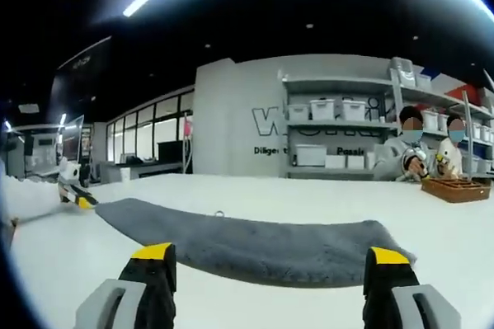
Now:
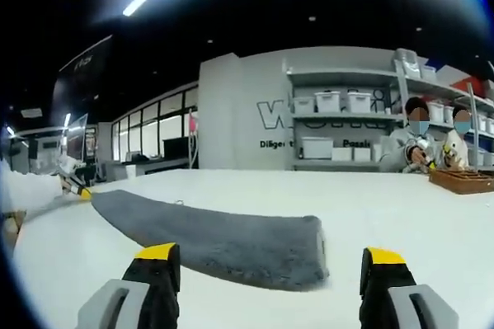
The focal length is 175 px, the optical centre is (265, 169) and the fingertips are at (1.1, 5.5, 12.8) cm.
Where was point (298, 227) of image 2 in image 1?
[296, 232]
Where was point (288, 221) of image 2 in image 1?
[288, 227]
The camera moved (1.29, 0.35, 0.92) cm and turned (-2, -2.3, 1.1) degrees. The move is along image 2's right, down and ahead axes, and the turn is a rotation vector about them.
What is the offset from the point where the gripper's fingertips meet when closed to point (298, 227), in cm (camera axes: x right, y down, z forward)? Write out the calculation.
In image 1: (296, 232)
Lens distortion: small
Without the rotation = (296, 232) rotated by (2, 2.3, -1.1) degrees = (304, 225)
Disparity in x = 304 - 298 = 6 px, too small to triangulate
Depth: about 26.5 cm
Right of the camera: about 5.3 cm
Down from the camera: about 9.3 cm
Offset = (right, down, depth) - fingertips = (5.3, 9.3, 26.5) - (1.1, 5.5, 12.8) = (4.2, 3.8, 13.7) cm
Would closing now pinch that exact spot? no
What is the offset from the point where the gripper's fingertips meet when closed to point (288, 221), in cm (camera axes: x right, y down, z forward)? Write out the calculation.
In image 1: (288, 227)
Lens distortion: small
Without the rotation = (288, 227) rotated by (2, 2.3, -1.1) degrees = (296, 220)
Disparity in x = 296 - 288 = 8 px, too small to triangulate
Depth: about 28.5 cm
Right of the camera: about 4.0 cm
Down from the camera: about 8.9 cm
Offset = (right, down, depth) - fingertips = (4.0, 8.9, 28.5) - (1.1, 5.5, 12.8) = (2.9, 3.4, 15.7) cm
Would closing now pinch that exact spot? no
